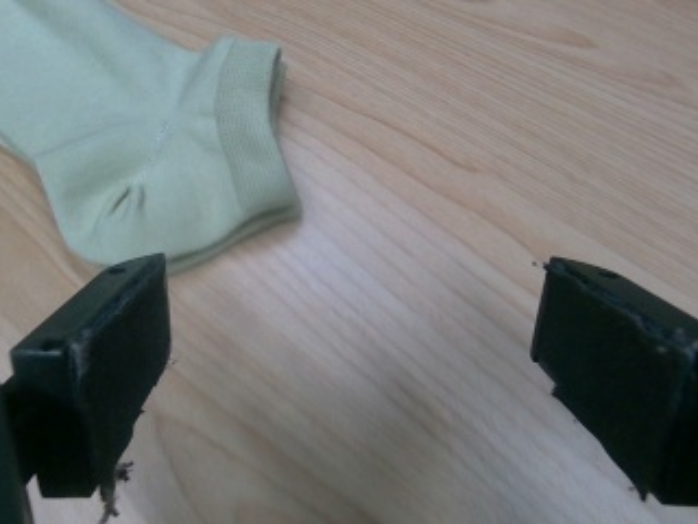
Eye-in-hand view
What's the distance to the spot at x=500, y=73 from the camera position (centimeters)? Close to 19.9cm.
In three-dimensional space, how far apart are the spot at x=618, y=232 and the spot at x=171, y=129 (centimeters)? Estimated: 15.4cm.
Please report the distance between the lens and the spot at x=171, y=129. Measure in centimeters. Somewhere near 15.9cm.
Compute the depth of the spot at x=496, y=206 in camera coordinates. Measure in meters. That's 0.165m.
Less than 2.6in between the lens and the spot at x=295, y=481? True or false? False
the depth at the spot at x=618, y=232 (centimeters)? It's about 16.4cm away.
